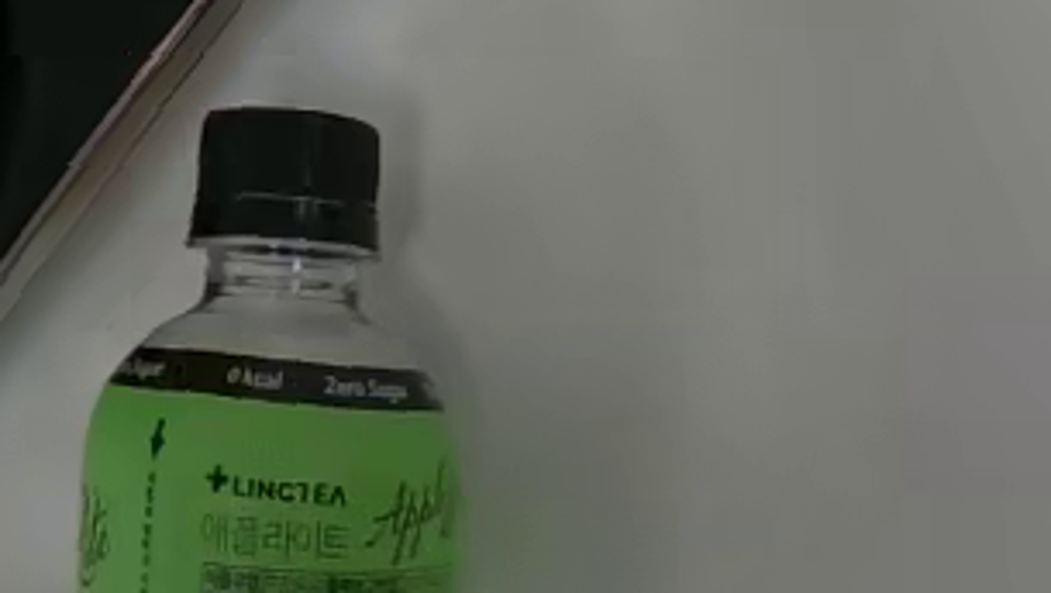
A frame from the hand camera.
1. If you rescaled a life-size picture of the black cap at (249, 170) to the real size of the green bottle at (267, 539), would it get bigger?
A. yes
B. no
A
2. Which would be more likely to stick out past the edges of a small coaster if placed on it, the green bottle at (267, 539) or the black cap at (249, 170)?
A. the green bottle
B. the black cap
A
